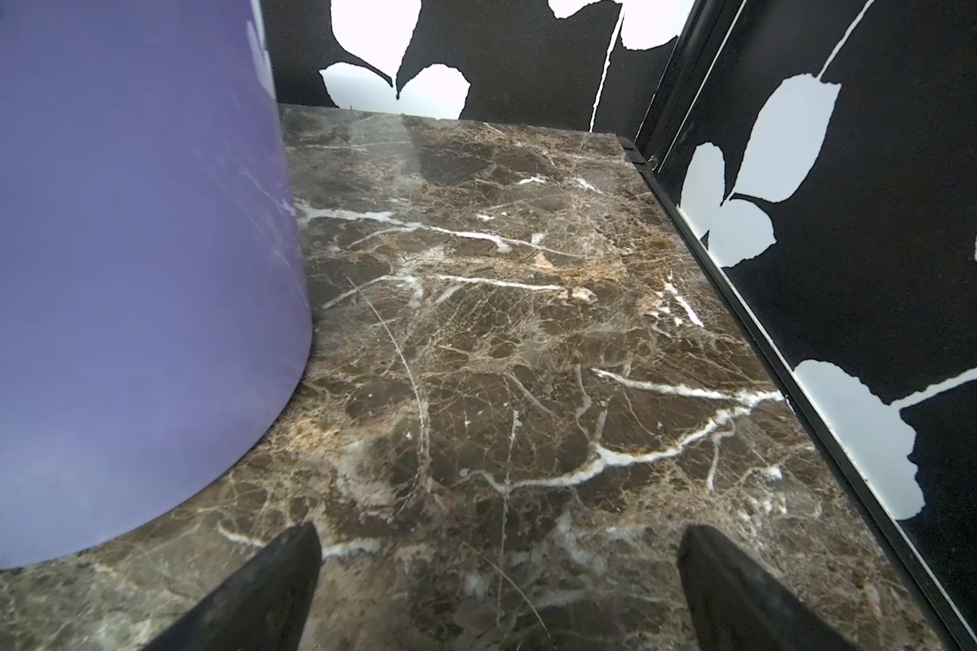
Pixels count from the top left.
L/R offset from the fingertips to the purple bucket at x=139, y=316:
left by 9 centimetres
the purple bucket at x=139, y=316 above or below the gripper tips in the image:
above
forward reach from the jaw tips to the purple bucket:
2 centimetres
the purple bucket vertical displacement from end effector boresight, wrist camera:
up by 5 centimetres
